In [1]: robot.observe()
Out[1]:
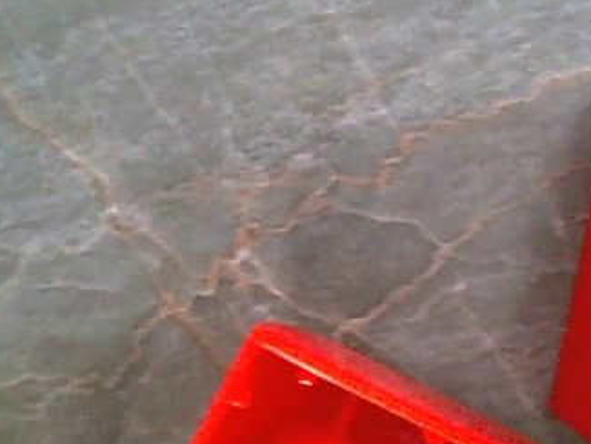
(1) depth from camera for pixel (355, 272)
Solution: approximately 98 millimeters
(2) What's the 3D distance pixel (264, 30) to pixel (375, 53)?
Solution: approximately 15 millimeters
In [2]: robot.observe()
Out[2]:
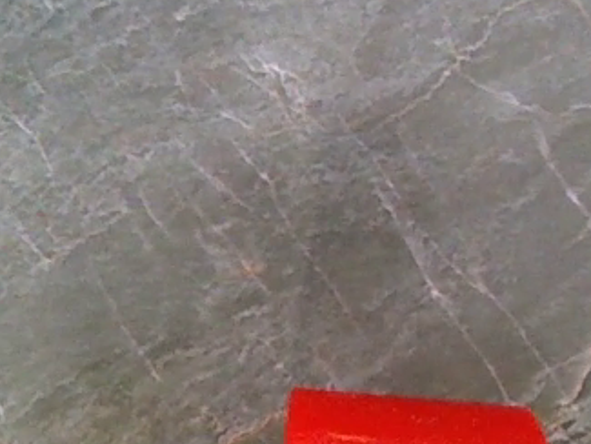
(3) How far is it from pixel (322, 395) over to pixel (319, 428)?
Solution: approximately 6 millimeters
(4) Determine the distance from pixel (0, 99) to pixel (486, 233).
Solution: approximately 63 millimeters
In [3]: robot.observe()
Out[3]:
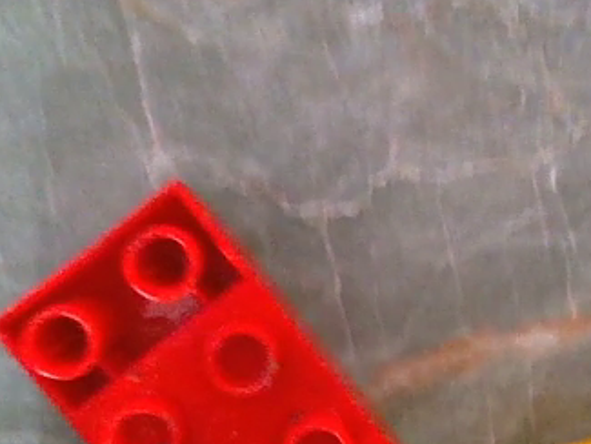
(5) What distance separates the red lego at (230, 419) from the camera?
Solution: approximately 94 millimeters
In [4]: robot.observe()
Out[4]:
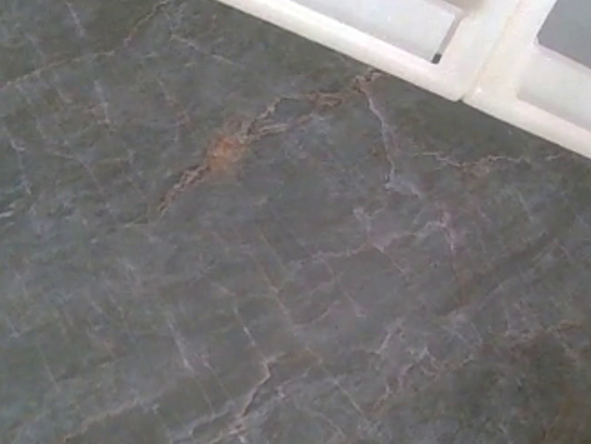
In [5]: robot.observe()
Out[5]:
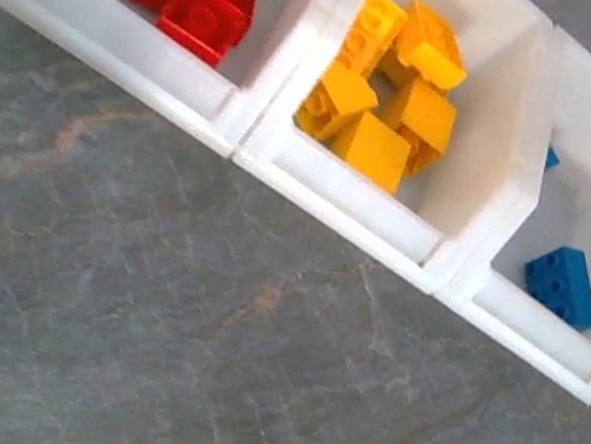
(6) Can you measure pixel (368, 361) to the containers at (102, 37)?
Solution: approximately 191 millimeters
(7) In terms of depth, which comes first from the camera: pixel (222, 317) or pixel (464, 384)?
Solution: pixel (222, 317)
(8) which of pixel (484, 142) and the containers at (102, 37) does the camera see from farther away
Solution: pixel (484, 142)
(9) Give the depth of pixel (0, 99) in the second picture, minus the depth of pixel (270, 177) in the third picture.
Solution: -22 millimeters
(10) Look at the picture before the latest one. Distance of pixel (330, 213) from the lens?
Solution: approximately 252 millimeters
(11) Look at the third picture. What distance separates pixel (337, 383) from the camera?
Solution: approximately 94 millimeters
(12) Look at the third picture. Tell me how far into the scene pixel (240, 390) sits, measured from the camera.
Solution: approximately 91 millimeters
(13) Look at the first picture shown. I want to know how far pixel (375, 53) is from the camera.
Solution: approximately 97 millimeters
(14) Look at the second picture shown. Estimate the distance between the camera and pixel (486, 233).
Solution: approximately 91 millimeters
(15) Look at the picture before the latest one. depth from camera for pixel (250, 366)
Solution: approximately 229 millimeters
